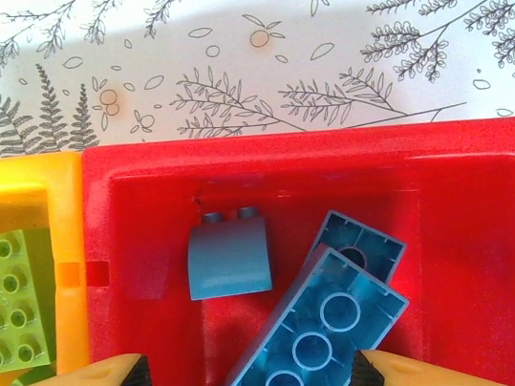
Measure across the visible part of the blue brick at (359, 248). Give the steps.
Physical span ≈ 3.1 cm
Edges: (320, 231), (396, 265)
Apparent span = √((396 − 320)² + (265 − 231)²) = 83 px
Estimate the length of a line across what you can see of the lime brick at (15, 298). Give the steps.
Physical span ≈ 6.2 cm
Edges: (5, 233), (26, 367)
Apparent span = √((26 − 5)² + (367 − 233)²) = 136 px
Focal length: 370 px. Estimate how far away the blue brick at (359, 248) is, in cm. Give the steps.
Depth = focal length × physical span / apparent span = 370 × 3.1 / 83 = 13.8 cm
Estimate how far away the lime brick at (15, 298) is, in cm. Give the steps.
Depth = focal length × physical span / apparent span = 370 × 6.2 / 136 = 16.9 cm
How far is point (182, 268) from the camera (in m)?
0.147
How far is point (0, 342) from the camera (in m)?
0.171
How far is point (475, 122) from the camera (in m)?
0.086
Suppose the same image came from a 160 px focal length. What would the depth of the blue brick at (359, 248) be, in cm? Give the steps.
Depth = focal length × physical span / apparent span = 160 × 3.1 / 83 = 6.0 cm
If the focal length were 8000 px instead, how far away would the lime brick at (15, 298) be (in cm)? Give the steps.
Depth = focal length × physical span / apparent span = 8000 × 6.2 / 136 = 364.7 cm
